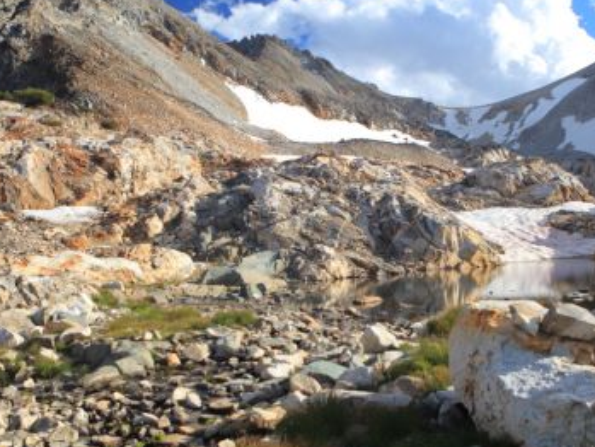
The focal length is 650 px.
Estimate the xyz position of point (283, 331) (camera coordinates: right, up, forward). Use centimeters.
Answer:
(-36, -314, 1906)

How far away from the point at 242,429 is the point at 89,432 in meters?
2.65

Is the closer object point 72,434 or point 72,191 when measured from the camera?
point 72,434

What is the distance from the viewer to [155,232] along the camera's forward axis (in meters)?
43.5

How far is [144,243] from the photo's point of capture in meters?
40.5

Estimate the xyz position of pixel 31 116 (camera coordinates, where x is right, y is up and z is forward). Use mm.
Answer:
(-20897, 8483, 54254)

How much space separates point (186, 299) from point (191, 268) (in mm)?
9134

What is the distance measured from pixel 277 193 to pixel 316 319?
25.9 meters

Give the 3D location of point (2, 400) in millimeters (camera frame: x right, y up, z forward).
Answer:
(-5499, -3322, 13029)

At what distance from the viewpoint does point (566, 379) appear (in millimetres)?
8086

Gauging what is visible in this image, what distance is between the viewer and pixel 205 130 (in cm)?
7193

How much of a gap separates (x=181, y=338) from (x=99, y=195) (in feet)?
106

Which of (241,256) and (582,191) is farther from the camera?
(582,191)

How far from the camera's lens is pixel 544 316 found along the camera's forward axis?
9.29m

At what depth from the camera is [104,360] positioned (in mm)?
14813

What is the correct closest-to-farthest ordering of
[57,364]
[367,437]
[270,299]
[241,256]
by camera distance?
[367,437] → [57,364] → [270,299] → [241,256]

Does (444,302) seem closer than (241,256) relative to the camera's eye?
Yes

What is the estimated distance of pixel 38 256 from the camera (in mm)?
29905

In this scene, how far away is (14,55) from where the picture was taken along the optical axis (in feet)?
244

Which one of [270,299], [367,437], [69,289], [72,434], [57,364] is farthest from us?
[270,299]

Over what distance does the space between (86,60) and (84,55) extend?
1.96 metres

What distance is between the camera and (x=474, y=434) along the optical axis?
8.78m

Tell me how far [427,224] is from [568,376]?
4149 centimetres
